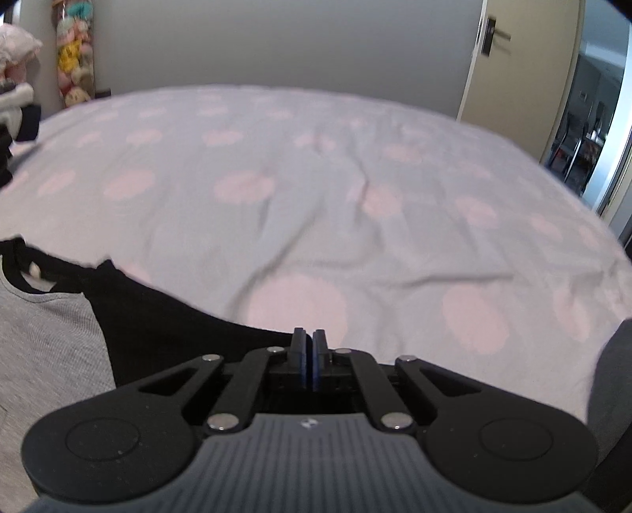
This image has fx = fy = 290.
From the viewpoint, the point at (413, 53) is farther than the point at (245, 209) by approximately 98 centimetres.
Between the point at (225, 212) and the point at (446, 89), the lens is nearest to the point at (225, 212).
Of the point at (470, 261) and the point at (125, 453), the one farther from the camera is the point at (470, 261).
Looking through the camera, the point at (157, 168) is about 34 centimetres away.
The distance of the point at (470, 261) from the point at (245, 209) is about 23 centimetres.
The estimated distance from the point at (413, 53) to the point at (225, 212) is 163 centimetres.
